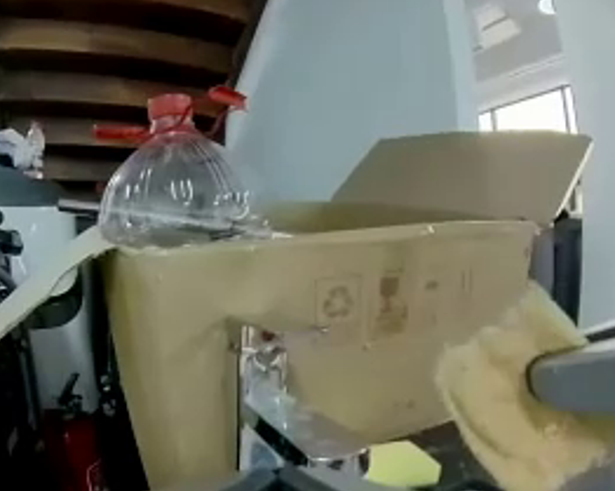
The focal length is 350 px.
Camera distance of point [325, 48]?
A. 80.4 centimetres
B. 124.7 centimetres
B

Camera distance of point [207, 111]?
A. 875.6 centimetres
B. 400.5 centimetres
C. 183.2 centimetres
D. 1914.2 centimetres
C

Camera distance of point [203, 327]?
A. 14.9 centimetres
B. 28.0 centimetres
B

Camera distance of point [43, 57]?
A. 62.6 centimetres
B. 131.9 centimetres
B

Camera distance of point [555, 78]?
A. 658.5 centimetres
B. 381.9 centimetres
B

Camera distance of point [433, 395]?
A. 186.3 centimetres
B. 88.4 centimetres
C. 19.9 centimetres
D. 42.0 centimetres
D

